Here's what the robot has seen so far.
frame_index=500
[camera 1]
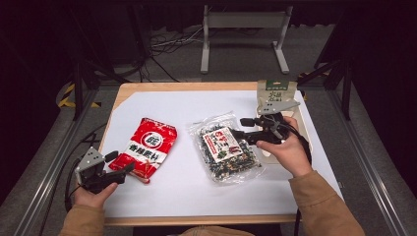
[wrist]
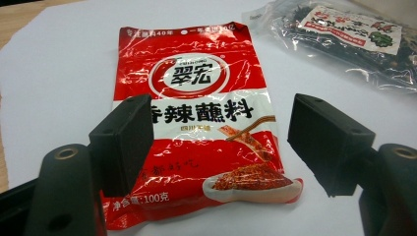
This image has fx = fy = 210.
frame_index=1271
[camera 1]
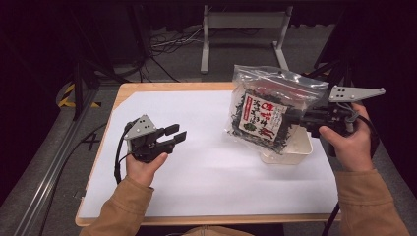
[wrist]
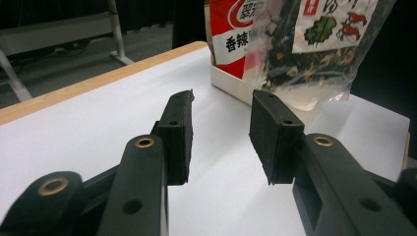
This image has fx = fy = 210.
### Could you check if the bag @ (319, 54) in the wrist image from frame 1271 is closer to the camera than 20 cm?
No

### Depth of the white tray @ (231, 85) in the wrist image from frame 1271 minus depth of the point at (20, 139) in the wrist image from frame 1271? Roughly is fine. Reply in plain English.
With the point at (20, 139) in the wrist image from frame 1271 set to zero depth, the white tray @ (231, 85) in the wrist image from frame 1271 sits at 11 cm.

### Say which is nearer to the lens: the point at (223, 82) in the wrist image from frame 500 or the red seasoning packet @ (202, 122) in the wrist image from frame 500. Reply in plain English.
Between the point at (223, 82) in the wrist image from frame 500 and the red seasoning packet @ (202, 122) in the wrist image from frame 500, the lens is nearest to the red seasoning packet @ (202, 122) in the wrist image from frame 500.

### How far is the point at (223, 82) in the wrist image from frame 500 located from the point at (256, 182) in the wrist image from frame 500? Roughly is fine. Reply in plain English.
Between the point at (223, 82) in the wrist image from frame 500 and the point at (256, 182) in the wrist image from frame 500, the distance is 11 cm.

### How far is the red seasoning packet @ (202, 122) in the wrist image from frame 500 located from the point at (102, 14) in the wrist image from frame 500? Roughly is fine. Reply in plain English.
Going straight from the red seasoning packet @ (202, 122) in the wrist image from frame 500 to the point at (102, 14) in the wrist image from frame 500 covers 26 cm.

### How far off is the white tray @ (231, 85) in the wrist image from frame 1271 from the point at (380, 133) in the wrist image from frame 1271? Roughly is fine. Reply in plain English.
From the point at (380, 133) in the wrist image from frame 1271 to the white tray @ (231, 85) in the wrist image from frame 1271 it is 29 cm.

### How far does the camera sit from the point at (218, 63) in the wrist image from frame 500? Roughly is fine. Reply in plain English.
The point at (218, 63) in the wrist image from frame 500 lies at roughly 24 cm from the camera.

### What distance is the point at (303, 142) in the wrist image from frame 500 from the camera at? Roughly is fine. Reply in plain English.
From the lens, the point at (303, 142) in the wrist image from frame 500 is about 10 cm away.

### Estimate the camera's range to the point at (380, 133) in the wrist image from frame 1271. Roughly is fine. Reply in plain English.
The depth of the point at (380, 133) in the wrist image from frame 1271 is 40 cm.

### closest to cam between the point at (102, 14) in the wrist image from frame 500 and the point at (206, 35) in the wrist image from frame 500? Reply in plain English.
For the point at (102, 14) in the wrist image from frame 500 versus the point at (206, 35) in the wrist image from frame 500, closer to the camera is the point at (206, 35) in the wrist image from frame 500.

